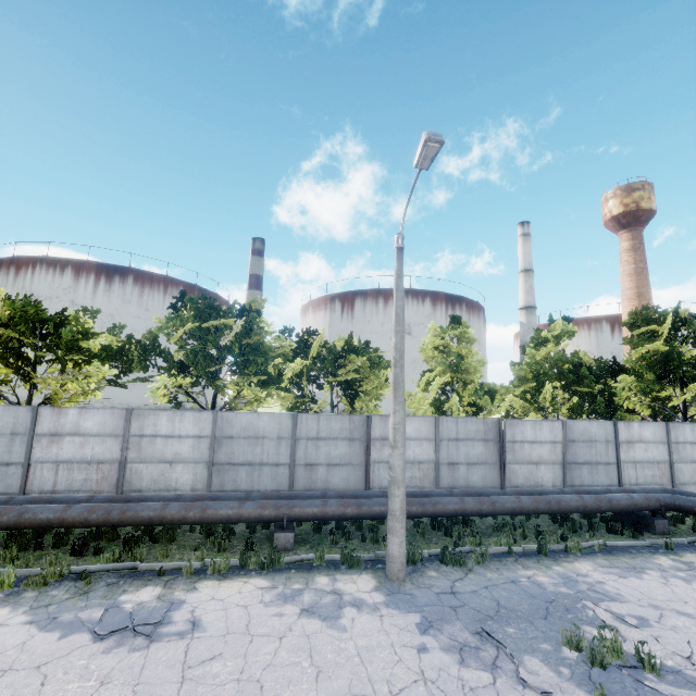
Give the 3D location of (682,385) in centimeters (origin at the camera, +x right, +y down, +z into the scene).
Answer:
(1893, 212, 1970)

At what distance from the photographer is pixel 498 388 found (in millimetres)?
17906

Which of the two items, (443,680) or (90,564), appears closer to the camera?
(443,680)

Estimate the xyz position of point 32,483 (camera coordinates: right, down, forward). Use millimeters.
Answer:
(-10440, 4474, 11500)

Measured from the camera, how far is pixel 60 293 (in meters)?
69.0

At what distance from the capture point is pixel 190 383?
15961 millimetres

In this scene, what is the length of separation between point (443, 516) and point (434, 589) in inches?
117

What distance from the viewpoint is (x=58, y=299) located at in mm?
68750

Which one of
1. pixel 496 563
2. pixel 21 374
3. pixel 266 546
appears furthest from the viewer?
pixel 21 374

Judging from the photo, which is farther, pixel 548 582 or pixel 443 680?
pixel 548 582

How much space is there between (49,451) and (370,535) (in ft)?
36.1

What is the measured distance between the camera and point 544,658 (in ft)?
19.5

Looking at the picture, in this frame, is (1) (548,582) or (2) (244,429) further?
(2) (244,429)

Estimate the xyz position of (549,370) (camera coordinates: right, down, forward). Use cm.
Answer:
(1352, 149, 2333)

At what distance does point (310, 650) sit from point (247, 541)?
441 cm

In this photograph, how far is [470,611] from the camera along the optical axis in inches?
286

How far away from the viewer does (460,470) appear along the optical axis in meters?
14.3

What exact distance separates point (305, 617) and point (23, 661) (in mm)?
4545

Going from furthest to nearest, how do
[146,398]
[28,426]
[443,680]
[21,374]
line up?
[146,398], [21,374], [28,426], [443,680]

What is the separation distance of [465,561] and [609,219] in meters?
74.0

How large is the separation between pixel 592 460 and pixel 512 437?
13.6 ft

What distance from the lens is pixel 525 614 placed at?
722cm

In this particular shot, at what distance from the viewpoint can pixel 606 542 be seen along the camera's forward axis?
1093 centimetres
